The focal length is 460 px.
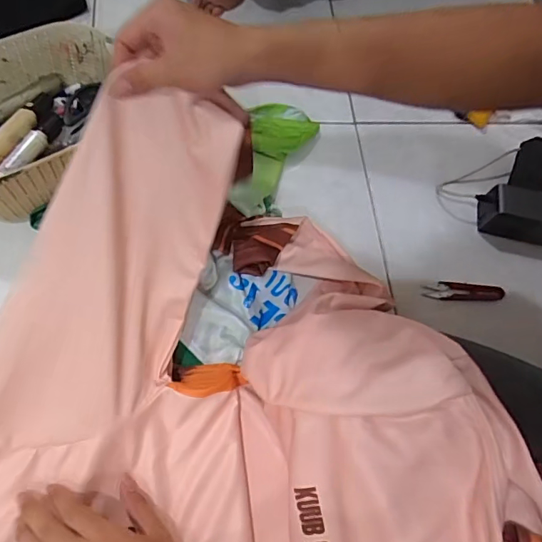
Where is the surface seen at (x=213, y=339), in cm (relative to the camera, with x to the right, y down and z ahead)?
(-6.8, 7.9, 53.2)

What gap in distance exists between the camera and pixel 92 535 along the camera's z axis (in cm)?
39.4

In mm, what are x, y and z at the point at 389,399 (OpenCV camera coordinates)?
(101, 111, 412)

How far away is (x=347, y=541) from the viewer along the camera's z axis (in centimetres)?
41.6

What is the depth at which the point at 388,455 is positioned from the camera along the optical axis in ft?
1.32

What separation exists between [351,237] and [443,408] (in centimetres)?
28.0

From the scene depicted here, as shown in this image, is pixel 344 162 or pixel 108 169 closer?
pixel 108 169

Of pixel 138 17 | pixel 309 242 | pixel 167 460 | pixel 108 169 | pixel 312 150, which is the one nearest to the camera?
pixel 138 17

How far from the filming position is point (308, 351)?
0.44 m

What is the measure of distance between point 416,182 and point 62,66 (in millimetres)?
520

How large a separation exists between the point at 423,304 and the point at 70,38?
1.867 feet

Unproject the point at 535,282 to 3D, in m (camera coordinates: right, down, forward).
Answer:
(0.344, 0.016, 0.652)

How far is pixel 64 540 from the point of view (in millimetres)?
387

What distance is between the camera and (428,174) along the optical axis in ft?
2.31

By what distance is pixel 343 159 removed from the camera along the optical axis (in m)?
0.69

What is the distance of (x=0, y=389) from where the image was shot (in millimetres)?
410

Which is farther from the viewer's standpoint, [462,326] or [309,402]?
[462,326]

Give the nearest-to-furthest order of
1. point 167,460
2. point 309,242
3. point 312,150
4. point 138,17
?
point 138,17 → point 167,460 → point 309,242 → point 312,150

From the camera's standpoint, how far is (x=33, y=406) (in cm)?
41.9

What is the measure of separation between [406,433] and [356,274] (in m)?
0.21

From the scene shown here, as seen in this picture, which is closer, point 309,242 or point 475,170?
point 309,242

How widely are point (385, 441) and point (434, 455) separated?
0.04 meters

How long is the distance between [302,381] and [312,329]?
0.05 meters
